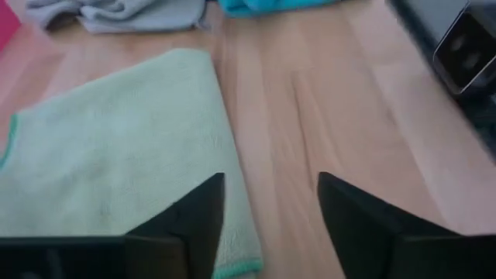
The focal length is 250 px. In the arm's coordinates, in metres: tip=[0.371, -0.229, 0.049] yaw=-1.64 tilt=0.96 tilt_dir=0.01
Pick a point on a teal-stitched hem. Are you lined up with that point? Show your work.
Teal-stitched hem: at (252, 266)
Where the gripper would land if lowered straight down: (276, 223)
Gap right in the image ≈ -0.015 m
Gap up in the image ≈ -0.024 m
Image right, in the arm's axes = (cos(yaw), sin(yaw)) = (cos(-1.64), sin(-1.64)) = (-0.069, -0.998)
Image up, in the arm's axes = (-sin(yaw), cos(yaw)) = (0.998, -0.069)
Move = gap right × image right + gap up × image up = -0.015 × (-0.069, -0.998) + (-0.024) × (0.998, -0.069) = (-0.023, 0.017) m
Target = tip + move = (0.371, -0.229) + (-0.023, 0.017) = (0.348, -0.212) m
Distance to move = √((-0.023)² + 0.017²) = 0.029 m
Lined up (within 0.02 m)? 0.029 ≥ 0.02, so no
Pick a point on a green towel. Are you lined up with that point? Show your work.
Green towel: at (119, 144)
Where the gripper would land if lowered straight down: (276, 223)
Gap right in the image ≈ -0.128 m
Gap up in the image ≈ 0.070 m
Image right, in the arm's axes = (cos(yaw), sin(yaw)) = (cos(-1.64), sin(-1.64)) = (-0.069, -0.998)
Image up, in the arm's axes = (-sin(yaw), cos(yaw)) = (0.998, -0.069)
Move = gap right × image right + gap up × image up = -0.128 × (-0.069, -0.998) + 0.070 × (0.998, -0.069) = (0.079, 0.123) m
Target = tip + move = (0.371, -0.229) + (0.079, 0.123) = (0.450, -0.106) m
Distance to move = √(0.079² + 0.123²) = 0.146 m
Lined up (within 0.02 m)? 0.146 ≥ 0.02, so no
